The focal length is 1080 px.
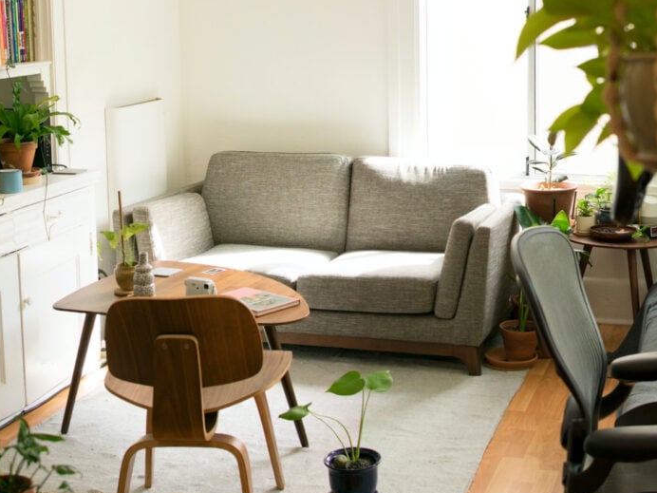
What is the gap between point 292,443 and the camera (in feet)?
13.2

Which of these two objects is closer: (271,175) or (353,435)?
(353,435)

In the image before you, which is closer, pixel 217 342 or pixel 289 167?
pixel 217 342

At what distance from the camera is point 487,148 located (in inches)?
232

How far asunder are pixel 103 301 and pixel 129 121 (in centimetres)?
176

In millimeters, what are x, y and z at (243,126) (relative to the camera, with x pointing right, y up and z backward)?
(-474, 667, -6045)

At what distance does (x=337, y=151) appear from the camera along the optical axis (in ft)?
19.3

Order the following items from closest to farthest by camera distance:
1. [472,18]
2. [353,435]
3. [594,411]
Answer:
1. [594,411]
2. [353,435]
3. [472,18]

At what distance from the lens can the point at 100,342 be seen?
16.5ft

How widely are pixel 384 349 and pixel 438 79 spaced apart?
157 centimetres

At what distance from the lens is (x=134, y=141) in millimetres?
5525

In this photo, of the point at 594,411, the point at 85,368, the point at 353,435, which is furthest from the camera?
the point at 85,368

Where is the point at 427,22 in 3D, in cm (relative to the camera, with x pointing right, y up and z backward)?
(51, 115, -555)

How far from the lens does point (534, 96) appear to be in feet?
18.4

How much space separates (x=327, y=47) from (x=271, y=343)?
2306 millimetres

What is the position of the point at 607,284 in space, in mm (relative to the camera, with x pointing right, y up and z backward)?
(1405, -191, -5483)

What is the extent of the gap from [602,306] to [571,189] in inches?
29.4

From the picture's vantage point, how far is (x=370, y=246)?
17.8 ft

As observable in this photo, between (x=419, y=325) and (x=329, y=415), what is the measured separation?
27.2 inches

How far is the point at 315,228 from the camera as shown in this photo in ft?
18.2

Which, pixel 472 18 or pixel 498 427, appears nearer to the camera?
pixel 498 427

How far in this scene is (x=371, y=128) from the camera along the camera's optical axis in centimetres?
579

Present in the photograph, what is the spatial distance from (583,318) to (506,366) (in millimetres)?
2130
